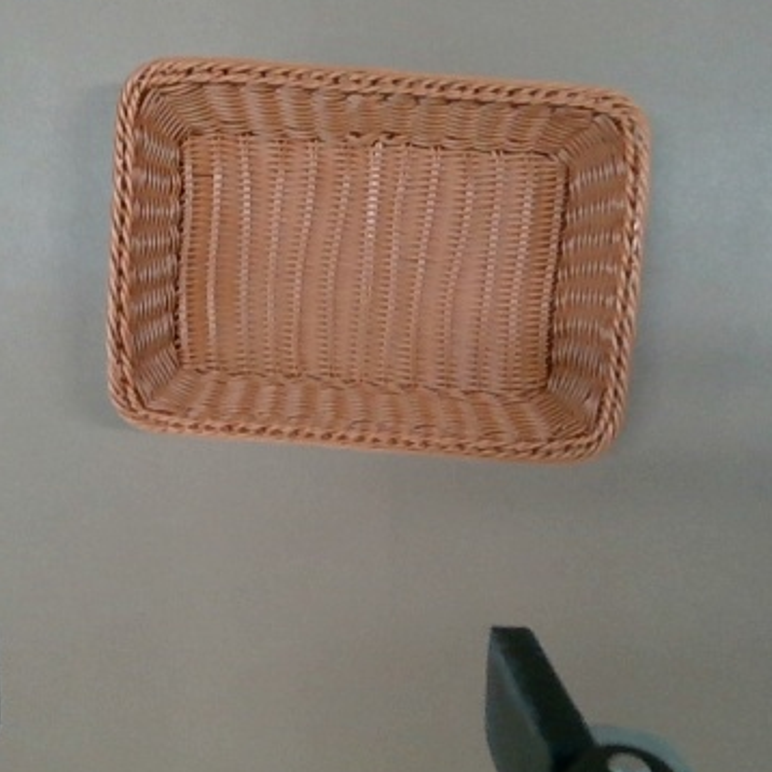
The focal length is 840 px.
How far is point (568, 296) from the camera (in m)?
0.587
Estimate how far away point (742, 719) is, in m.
0.636
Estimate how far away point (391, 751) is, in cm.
64.5
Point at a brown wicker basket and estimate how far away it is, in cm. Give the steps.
Pixel: (367, 259)
Opposite edges: (112, 239), (636, 280)
Size in the image = sqrt((636 - 112)^2 + (280 - 239)^2) = 526 px
Real size ≈ 34.0 cm
Depth = focal length * real size / size in the image = 840 * 34.0 / 526 = 54.3 cm
